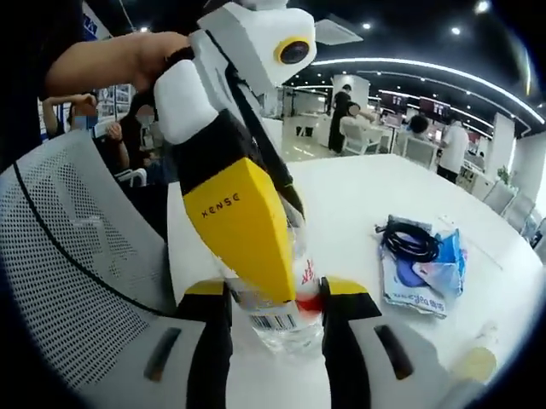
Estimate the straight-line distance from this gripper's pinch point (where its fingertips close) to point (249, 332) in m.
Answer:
0.086

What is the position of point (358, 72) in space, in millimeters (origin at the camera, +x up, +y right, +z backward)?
(4349, 2799, -4472)

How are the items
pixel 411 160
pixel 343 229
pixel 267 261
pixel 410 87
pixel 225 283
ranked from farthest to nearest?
pixel 410 87 → pixel 411 160 → pixel 343 229 → pixel 225 283 → pixel 267 261

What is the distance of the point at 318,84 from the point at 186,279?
262.43 inches

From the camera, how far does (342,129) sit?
2815 mm

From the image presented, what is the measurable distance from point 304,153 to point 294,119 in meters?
2.349

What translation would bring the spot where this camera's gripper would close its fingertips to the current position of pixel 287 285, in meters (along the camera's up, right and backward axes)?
(0.029, -0.008, 0.076)

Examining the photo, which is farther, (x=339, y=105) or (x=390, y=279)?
(x=339, y=105)

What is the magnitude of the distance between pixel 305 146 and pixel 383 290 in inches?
164.15

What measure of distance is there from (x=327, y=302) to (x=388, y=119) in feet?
12.741

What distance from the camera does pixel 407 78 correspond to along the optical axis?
3374 millimetres

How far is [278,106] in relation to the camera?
18.373 ft

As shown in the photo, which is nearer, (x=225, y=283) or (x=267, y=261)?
(x=267, y=261)

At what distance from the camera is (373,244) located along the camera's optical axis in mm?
260

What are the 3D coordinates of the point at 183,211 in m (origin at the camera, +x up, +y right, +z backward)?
(-0.020, -0.178, -0.318)

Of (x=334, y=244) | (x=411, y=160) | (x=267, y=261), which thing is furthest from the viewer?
(x=411, y=160)

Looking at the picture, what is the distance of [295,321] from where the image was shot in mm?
86

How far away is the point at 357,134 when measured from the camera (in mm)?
2618

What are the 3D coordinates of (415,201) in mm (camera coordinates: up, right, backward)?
(-1, 399, -402)

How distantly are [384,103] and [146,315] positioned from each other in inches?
160.44

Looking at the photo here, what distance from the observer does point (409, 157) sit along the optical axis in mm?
1900

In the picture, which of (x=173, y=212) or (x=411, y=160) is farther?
(x=411, y=160)

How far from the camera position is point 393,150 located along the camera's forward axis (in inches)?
120.69

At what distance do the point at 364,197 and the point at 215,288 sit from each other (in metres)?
0.408

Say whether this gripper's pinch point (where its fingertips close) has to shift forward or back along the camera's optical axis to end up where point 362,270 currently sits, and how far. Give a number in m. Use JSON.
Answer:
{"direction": "forward", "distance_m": 0.089}

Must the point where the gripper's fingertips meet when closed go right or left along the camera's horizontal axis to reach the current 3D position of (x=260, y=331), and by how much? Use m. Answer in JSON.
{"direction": "left", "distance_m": 0.021}

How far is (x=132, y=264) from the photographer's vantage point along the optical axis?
0.474ft
